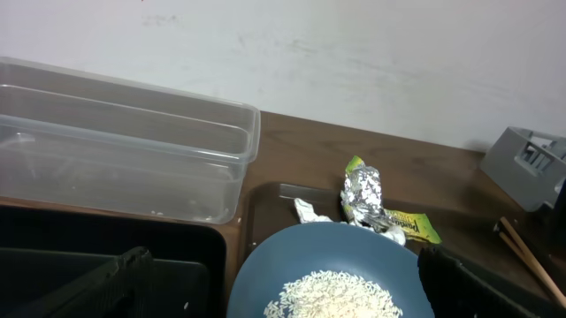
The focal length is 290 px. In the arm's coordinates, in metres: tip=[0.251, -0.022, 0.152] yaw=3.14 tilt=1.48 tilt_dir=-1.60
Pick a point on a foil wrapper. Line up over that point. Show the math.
Foil wrapper: pixel (363, 204)
Going straight down, the gripper lands: below the picture
Gap right in the picture: about 0.134 m
Gap up in the picture: about 0.214 m
Picture right, in the arm's axes = (cos(yaw), sin(yaw)) = (cos(3.14), sin(3.14)) = (-1.000, 0.002)
Picture up, in the arm's axes = (-sin(yaw), cos(yaw)) = (-0.002, -1.000)
Move = gap right * picture right + gap up * picture up = 0.134 * (-1.000, 0.002) + 0.214 * (-0.002, -1.000) = (-0.134, -0.214) m
Goal = tip + move = (0.251, -0.022) + (-0.134, -0.214) = (0.117, -0.236) m
Length of the move = sqrt((-0.134)^2 + (-0.214)^2) = 0.252 m
Lined up before the move (within 0.02 m)? 0.252 >= 0.02, so no
